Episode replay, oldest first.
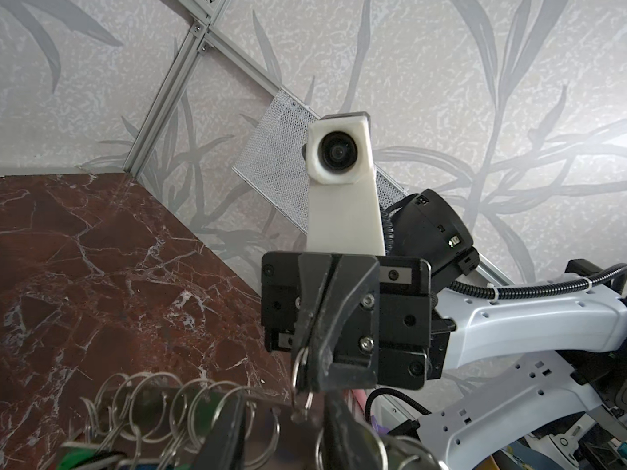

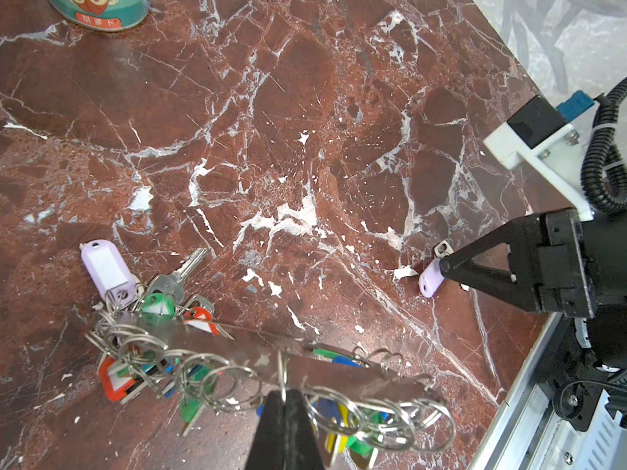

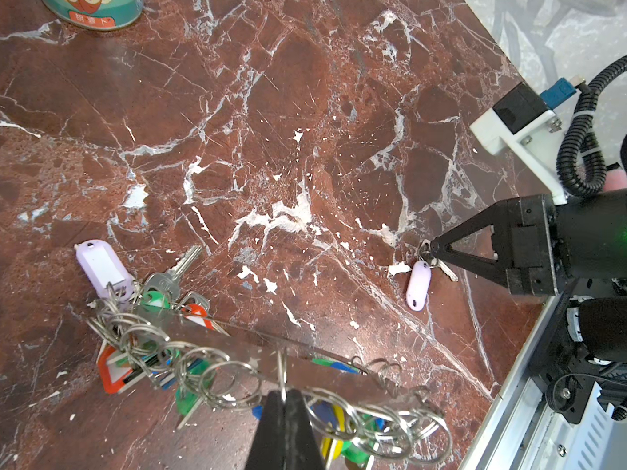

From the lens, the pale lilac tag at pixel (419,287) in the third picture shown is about 31 cm away.
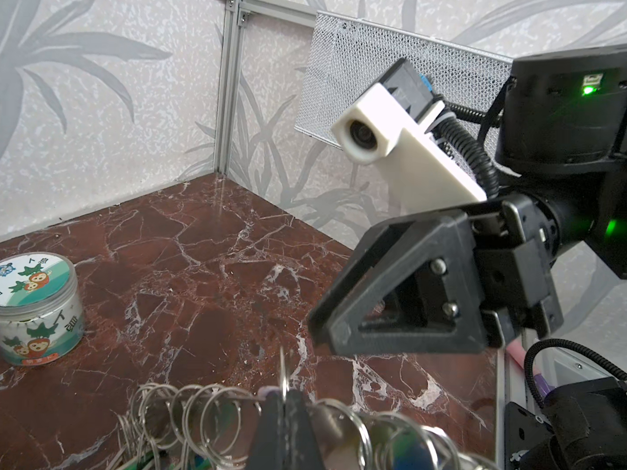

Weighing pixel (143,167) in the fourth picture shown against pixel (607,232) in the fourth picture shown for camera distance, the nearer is pixel (607,232) in the fourth picture shown.
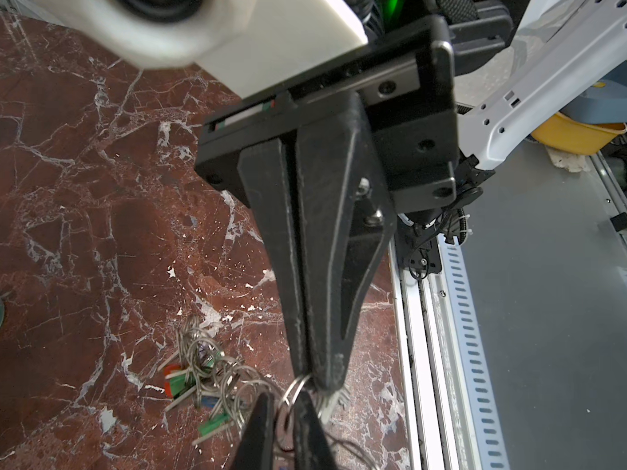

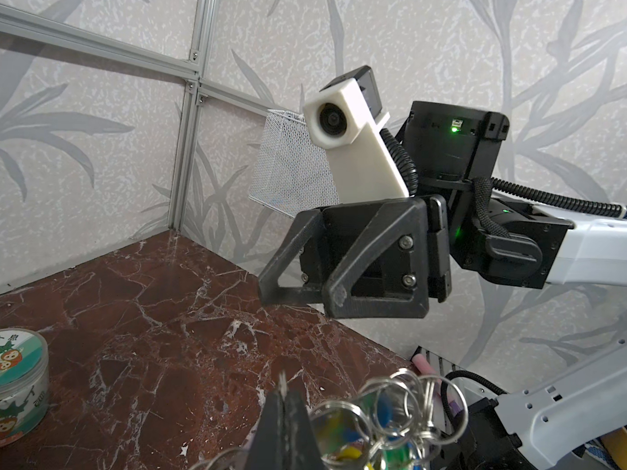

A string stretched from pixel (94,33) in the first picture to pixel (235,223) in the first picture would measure 43 cm.
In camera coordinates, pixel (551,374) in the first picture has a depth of 37 cm.
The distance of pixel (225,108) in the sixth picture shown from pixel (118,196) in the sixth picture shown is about 32 cm.
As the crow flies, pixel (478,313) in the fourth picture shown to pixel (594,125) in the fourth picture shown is 11 cm.
